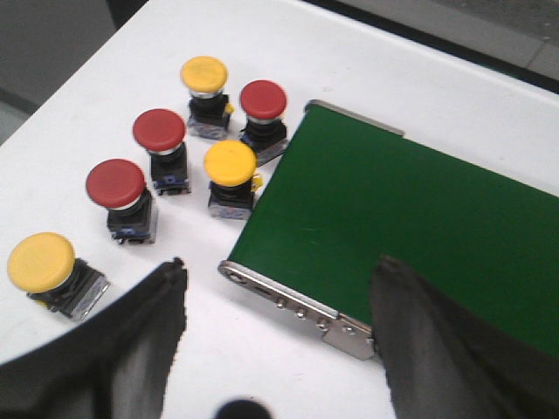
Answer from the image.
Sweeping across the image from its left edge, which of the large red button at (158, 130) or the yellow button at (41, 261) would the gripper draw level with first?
the yellow button

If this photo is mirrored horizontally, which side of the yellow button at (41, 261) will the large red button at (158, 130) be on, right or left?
left

